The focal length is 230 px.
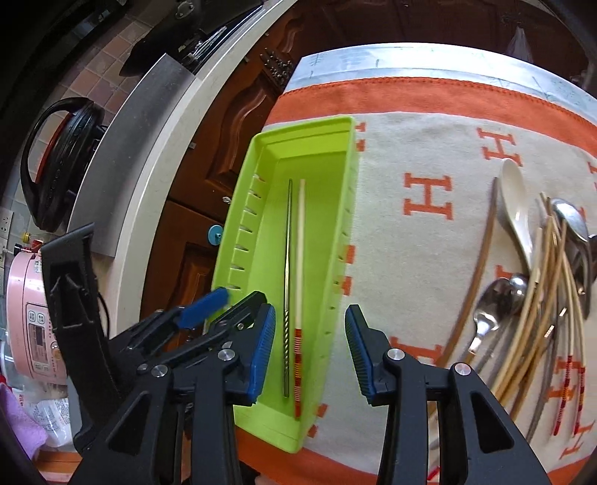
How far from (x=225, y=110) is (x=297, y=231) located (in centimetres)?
30.6

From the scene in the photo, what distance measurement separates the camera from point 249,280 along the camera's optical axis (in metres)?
0.241

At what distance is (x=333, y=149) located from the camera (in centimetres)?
22.5

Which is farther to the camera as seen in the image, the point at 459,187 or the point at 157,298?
the point at 157,298

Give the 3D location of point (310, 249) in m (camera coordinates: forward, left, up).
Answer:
(0.219, -0.002, 0.007)

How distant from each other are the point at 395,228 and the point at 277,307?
134 mm

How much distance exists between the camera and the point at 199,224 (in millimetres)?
351

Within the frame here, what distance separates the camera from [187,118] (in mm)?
261

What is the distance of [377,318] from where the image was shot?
0.181m

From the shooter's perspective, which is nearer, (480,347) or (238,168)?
(480,347)

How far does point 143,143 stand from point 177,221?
5.73 inches

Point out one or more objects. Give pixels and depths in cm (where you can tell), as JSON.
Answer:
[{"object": "lime-green tray", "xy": [243, 239], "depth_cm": 23.2}, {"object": "metal chopstick", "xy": [287, 261], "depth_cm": 22.6}, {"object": "pink rice cooker", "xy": [37, 328]}]

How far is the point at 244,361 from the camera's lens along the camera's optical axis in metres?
0.077

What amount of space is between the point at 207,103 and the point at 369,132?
10.33 inches

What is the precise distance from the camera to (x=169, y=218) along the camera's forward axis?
29.8 cm

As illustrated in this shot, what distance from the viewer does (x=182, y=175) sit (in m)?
0.301

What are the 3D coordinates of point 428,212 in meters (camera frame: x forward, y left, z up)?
(0.180, -0.105, 0.039)

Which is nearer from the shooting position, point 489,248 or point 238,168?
point 489,248
